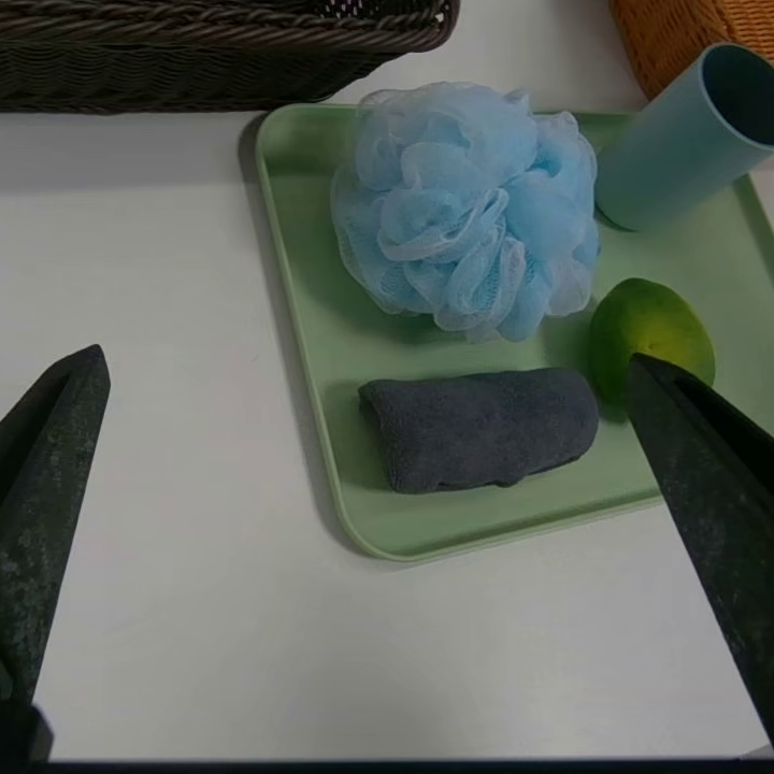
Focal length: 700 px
Input: Of right or left, which half of the picture contains the teal cup near (719, 122)?
Output: right
Input: If the camera rolled a half turn around its lens axis, which side of the image would the tray near (714, 256) be on, left or right?
Output: left
